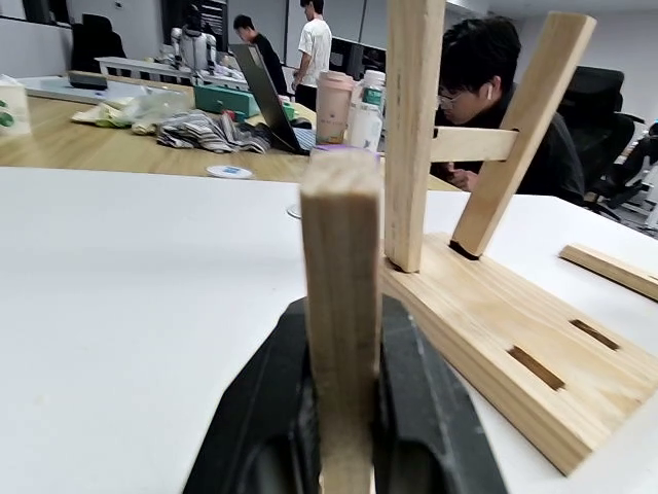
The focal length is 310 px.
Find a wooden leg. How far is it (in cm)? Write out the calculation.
Position in the image: (330, 318)
Endpoints: (306, 322), (379, 322)
Size in pixels = 379 − 306 = 73 px
True size ≈ 1.4 cm
Depth = focal length × true size / size in pixels = 310 × 1.4 / 73 = 5.9 cm
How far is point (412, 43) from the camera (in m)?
0.188
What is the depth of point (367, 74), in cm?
64.3
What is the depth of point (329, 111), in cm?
73.9
